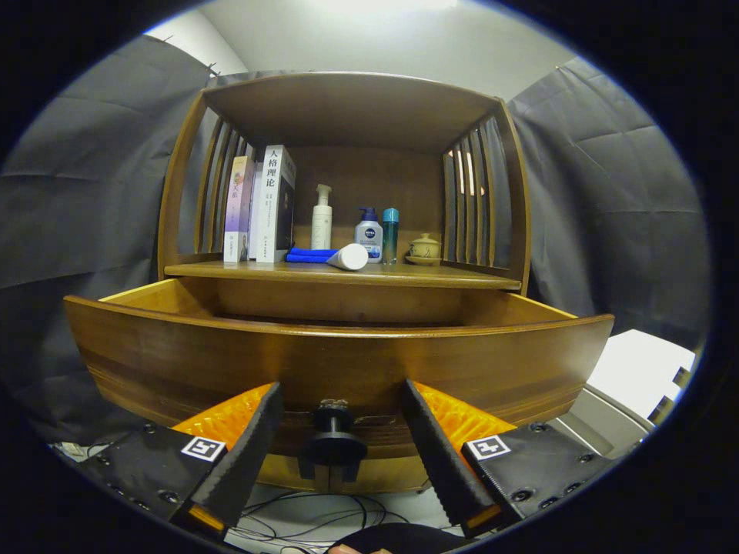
Operator: Is the blue folded cloth at (309, 252) in front of the drawer at (340, 362), as seen from the camera? (Y/N)
Robot: N
Operator: Kindly provide the distance between the small ceramic pot at (423, 248) and the point at (306, 333). Use inches.
Robot: Approximately 18.9 inches
Operator: The small ceramic pot at (423, 248) or the brown wooden countertop at (386, 275), farther from camera?
Robot: The small ceramic pot
Operator: The point at (394, 430) nearer to the lens than the white tube at (348, 256)? (Y/N)
Robot: Y
